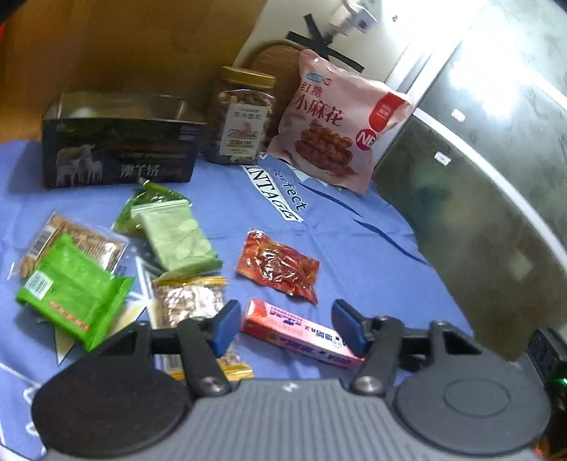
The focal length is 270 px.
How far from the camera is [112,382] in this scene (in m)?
0.051

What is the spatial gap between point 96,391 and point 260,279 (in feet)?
0.680

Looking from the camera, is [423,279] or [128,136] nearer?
[128,136]

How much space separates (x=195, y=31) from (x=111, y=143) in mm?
228

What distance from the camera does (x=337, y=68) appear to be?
405 mm

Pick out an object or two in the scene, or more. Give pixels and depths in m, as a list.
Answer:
- bright green packet (74, 291): 0.130 m
- red packet (280, 266): 0.275 m
- nut packet (191, 301): 0.190 m
- open dark tin (117, 149): 0.228 m
- pink box (301, 333): 0.204 m
- pale green packet (174, 234): 0.215 m

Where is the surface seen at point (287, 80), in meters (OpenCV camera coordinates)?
(-0.006, -0.300, 0.421)

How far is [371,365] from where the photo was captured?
0.220 feet

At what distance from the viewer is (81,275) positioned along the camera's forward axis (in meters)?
0.140

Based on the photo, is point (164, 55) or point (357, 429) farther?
point (164, 55)

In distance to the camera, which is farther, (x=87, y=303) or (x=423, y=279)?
(x=423, y=279)

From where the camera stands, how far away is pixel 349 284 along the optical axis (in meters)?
0.312

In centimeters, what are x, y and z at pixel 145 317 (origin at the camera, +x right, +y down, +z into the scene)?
(-10.8, 5.5, 17.2)

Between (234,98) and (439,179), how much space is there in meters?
0.472

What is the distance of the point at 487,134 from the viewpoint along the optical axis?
16.56 inches

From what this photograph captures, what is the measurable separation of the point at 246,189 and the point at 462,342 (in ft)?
1.085

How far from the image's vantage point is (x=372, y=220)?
460 millimetres

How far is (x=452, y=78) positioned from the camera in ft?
1.467
